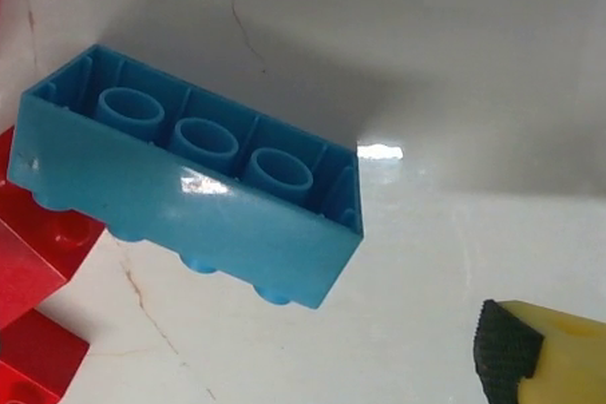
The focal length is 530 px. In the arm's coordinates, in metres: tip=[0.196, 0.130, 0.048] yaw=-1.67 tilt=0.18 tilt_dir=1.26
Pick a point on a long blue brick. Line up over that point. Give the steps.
Long blue brick: pixel (191, 175)
Spot straight below the gripper: (242, 295)
Error right in the image ≈ -0.010 m
Error up in the image ≈ 0.026 m
Image right, in the arm's axes = (cos(yaw), sin(yaw)) = (cos(-1.67), sin(-1.67)) = (-0.099, -0.995)
Image up, in the arm's axes = (-sin(yaw), cos(yaw)) = (0.995, -0.099)
Move = error right × image right + error up × image up = -0.010 × (-0.099, -0.995) + 0.026 × (0.995, -0.099) = (0.027, 0.007) m
Target = tip + move = (0.196, 0.130) + (0.027, 0.007) = (0.223, 0.137) m
Length of the move = √(0.027² + 0.007²) = 0.028 m
Lined up before the move (within 0.02 m)? 0.028 ≥ 0.02, so no
